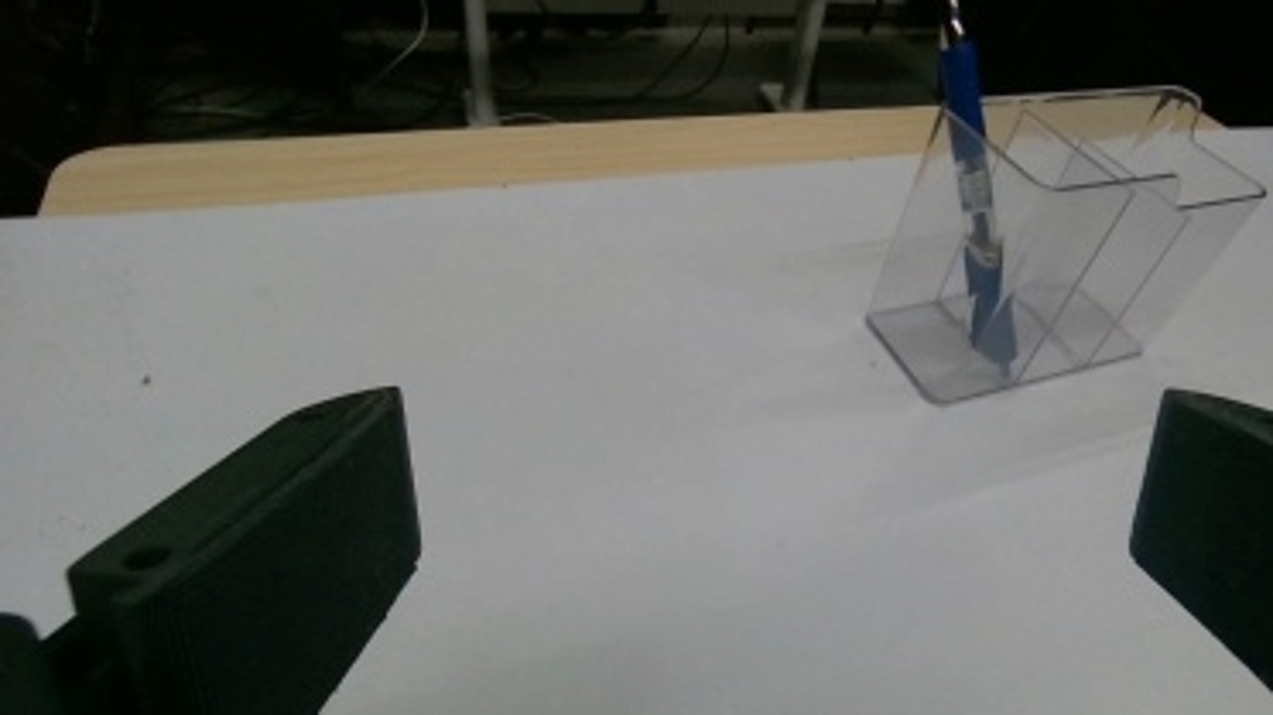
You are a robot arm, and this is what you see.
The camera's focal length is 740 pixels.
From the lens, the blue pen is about 10.7 inches away.
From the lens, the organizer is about 9.7 inches away.
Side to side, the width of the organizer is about 5.7 inches.
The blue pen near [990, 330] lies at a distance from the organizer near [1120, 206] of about 2.3 inches.
